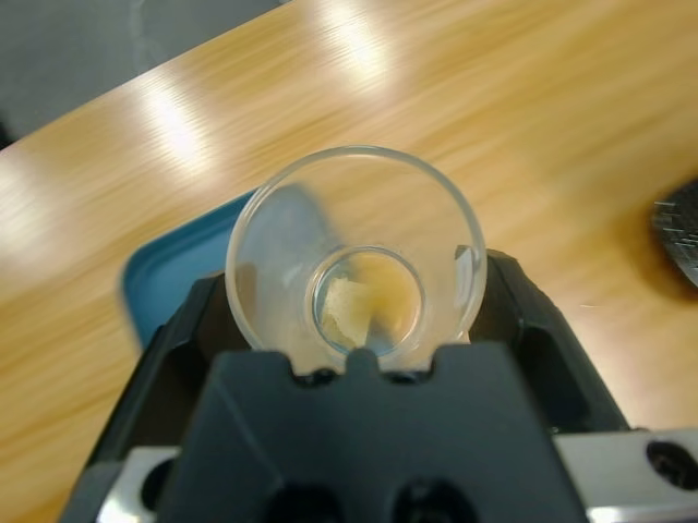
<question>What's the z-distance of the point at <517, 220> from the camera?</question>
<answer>That's 24.7 cm.</answer>
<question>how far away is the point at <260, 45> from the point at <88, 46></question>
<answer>About 169.7 cm apart.</answer>
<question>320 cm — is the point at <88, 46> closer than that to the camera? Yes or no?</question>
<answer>yes</answer>
